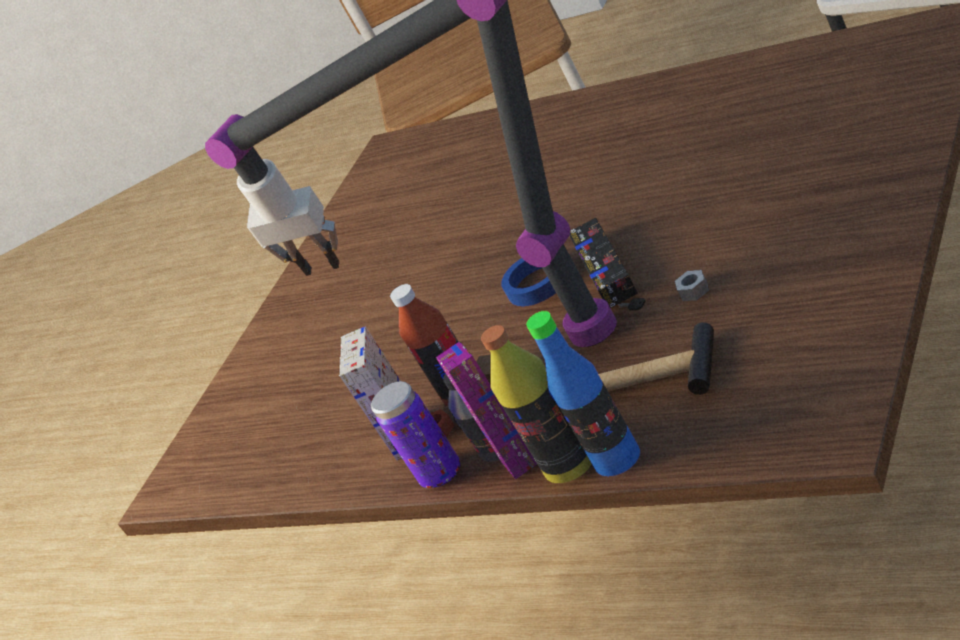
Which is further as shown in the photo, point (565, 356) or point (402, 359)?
point (402, 359)

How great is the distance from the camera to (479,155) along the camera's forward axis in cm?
273.4

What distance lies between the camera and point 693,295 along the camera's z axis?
210.8 cm

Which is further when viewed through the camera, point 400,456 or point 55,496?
point 55,496

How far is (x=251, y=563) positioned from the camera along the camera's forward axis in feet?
10.506

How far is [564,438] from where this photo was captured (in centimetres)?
191.1

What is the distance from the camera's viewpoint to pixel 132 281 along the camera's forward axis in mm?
4530

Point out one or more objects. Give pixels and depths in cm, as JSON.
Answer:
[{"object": "bottle", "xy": [584, 401], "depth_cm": 184.7}]

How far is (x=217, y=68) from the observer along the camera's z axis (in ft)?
16.204

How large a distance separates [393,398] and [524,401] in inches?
8.05

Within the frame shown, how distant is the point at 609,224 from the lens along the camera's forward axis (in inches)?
93.00

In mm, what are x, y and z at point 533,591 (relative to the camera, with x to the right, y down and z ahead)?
(94, 475, 2754)

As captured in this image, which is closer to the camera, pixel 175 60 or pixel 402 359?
pixel 402 359

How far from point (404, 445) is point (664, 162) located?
0.695m

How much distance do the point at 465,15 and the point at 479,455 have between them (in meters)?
0.578

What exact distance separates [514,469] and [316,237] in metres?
0.544

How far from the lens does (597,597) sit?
8.759ft

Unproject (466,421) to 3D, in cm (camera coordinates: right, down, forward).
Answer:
(-1.7, 13.0, 200.8)
